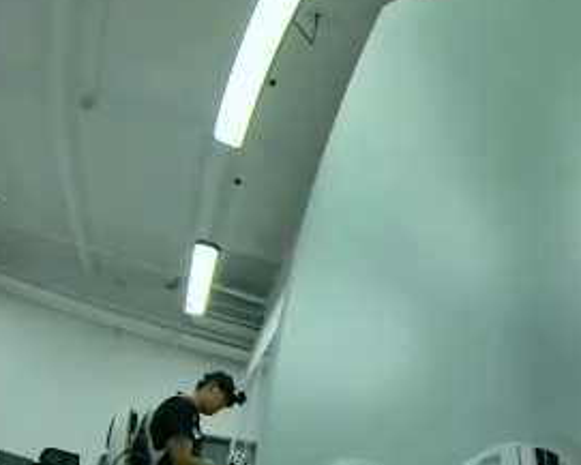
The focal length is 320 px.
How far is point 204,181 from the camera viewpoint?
11.170 feet

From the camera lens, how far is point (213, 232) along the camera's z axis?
12.948 ft

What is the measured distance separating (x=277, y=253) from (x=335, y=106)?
1.896m

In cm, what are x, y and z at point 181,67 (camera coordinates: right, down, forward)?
(-89.8, -128.4, 268.8)

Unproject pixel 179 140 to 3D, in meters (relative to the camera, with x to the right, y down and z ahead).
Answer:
(-1.011, -0.832, 3.165)

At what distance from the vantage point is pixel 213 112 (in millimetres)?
2924

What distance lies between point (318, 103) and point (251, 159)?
822mm

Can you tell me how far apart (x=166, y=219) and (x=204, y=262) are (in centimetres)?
114.1

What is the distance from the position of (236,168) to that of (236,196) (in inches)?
12.94

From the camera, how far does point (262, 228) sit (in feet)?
12.369

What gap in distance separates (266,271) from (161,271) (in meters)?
1.366

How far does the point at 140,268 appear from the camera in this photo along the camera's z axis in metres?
4.392

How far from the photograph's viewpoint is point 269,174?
3.273m

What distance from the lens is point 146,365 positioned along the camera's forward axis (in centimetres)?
419.1

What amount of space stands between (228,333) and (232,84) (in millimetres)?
3336

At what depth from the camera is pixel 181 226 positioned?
387.2 centimetres

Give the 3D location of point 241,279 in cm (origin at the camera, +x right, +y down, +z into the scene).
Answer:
(-63.6, 58.1, 433.9)

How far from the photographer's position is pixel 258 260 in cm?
410.6
